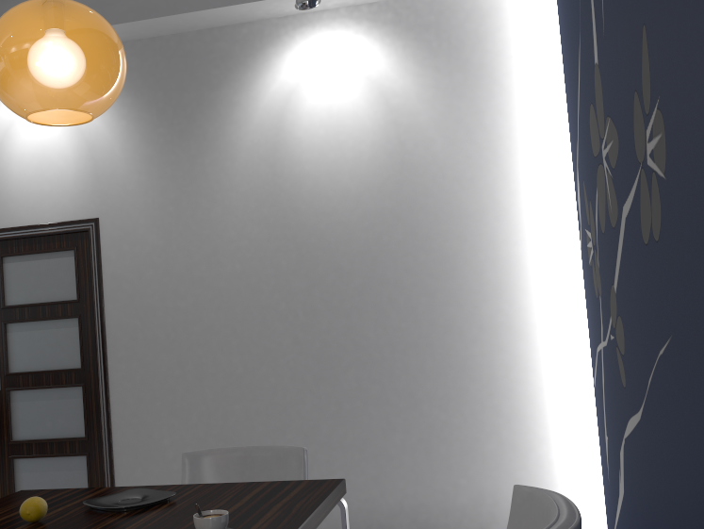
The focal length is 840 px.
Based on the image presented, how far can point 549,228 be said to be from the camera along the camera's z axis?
4907 mm

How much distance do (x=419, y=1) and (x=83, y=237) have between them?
103 inches

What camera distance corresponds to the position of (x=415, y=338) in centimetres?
501

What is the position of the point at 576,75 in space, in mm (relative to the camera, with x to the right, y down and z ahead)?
(1065, -897, 4032)

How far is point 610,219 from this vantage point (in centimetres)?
330

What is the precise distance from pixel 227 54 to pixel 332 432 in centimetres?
246

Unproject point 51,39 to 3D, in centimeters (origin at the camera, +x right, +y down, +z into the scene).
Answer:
(-73, -54, 200)

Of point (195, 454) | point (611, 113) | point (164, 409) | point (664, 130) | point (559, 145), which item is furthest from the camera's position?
point (164, 409)

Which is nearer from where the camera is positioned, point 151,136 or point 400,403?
point 400,403

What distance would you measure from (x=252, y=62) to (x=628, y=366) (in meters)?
3.15

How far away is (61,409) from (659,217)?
4.29m

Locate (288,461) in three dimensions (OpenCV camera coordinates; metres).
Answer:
(-0.24, 0.76, 3.21)

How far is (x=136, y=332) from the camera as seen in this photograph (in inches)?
210

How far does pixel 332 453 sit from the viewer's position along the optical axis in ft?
16.6

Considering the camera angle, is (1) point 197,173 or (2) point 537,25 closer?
(2) point 537,25

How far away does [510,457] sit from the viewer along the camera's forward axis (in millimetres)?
4880

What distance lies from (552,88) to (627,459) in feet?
7.76

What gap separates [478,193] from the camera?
499 cm

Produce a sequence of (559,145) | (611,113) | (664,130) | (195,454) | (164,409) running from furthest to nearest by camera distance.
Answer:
1. (164,409)
2. (559,145)
3. (195,454)
4. (611,113)
5. (664,130)

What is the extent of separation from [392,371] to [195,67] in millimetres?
2304

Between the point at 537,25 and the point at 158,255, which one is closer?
the point at 537,25

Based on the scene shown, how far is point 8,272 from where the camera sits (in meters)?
5.55

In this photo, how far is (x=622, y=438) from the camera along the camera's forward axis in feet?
11.6
